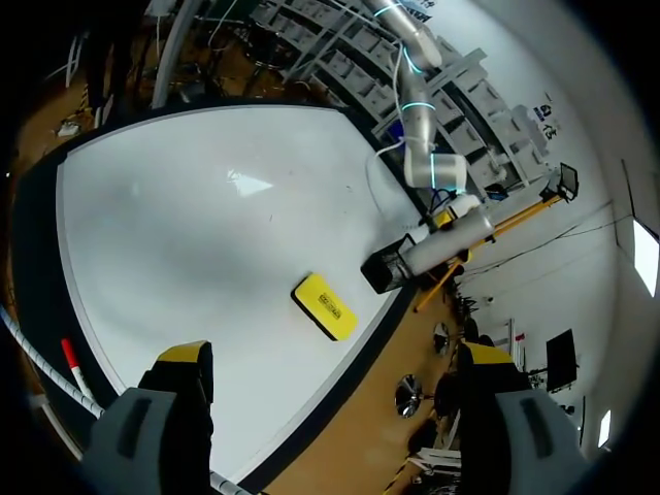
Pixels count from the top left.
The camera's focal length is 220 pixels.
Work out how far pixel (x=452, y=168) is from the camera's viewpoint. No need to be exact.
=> 42 cm
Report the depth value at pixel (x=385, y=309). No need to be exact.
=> 44 cm
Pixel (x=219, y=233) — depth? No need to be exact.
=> 28 cm
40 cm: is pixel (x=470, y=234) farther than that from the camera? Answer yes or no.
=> no
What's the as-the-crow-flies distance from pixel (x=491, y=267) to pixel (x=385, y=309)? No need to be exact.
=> 246 cm
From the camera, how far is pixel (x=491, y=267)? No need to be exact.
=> 213 cm
